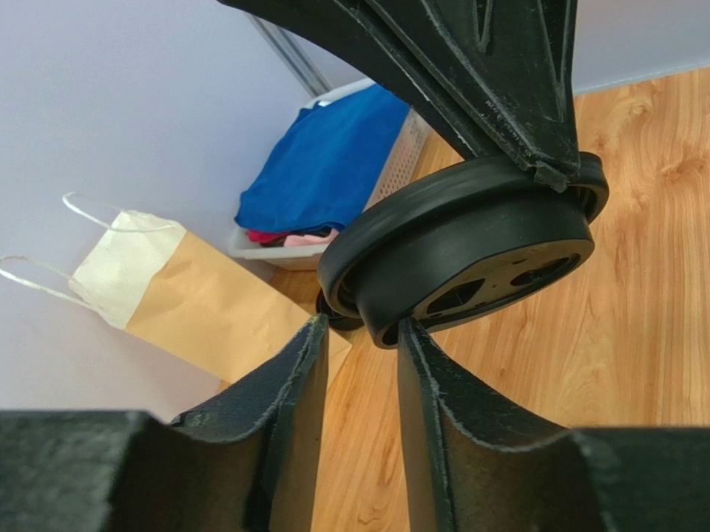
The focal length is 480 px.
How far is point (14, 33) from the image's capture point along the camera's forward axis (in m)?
0.561

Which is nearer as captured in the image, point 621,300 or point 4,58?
point 621,300

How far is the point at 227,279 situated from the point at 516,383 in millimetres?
314

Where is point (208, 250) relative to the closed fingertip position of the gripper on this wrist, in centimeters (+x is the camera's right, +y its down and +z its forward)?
(-15.0, -3.6, 33.7)

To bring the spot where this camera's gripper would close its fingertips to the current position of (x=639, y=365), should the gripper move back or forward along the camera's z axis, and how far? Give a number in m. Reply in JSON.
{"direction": "forward", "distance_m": 0.273}

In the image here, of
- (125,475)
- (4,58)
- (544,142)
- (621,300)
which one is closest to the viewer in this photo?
(125,475)

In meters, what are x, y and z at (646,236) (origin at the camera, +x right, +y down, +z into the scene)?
(0.300, -0.030, 0.485)

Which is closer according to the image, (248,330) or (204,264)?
(204,264)

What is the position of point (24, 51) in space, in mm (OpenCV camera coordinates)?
(-387, -252, 568)

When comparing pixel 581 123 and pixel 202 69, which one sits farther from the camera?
pixel 202 69

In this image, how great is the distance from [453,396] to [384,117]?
604 mm

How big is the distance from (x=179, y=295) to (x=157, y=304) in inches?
0.86

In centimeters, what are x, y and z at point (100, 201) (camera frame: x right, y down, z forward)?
(-32.9, -8.4, 62.6)

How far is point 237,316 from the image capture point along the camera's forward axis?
1.676 ft

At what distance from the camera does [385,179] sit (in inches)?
25.01

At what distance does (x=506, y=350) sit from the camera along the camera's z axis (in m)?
0.504

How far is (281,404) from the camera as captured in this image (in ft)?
0.270

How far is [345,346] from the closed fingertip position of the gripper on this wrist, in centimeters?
49.9

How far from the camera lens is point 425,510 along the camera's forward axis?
8.1 centimetres

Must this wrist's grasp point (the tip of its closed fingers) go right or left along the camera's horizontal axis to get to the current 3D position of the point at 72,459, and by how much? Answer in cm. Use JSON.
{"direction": "left", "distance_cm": 2.1}

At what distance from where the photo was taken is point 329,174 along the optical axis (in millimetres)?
627

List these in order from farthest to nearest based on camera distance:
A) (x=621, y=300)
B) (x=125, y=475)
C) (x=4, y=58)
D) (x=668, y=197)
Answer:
(x=4, y=58)
(x=668, y=197)
(x=621, y=300)
(x=125, y=475)

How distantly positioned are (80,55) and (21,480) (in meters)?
0.722

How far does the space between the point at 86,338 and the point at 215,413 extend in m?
0.624

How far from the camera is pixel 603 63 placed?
633mm

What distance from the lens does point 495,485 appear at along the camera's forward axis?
0.048m

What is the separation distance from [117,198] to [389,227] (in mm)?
620
